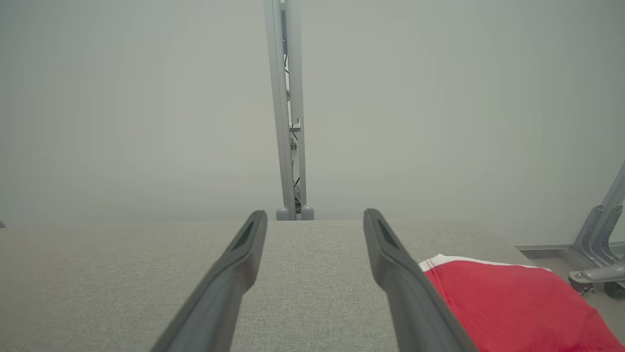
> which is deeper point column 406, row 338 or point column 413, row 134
Point column 413, row 134.
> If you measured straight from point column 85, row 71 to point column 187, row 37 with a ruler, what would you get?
10.9 inches.
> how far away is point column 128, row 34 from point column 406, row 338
30.3 inches.
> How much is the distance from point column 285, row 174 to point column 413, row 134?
14.4 inches.
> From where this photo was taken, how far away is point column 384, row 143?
25.7 inches.
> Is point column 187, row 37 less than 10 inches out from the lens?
No.
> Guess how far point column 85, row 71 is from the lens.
22.3 inches.
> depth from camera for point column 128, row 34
21.2 inches.
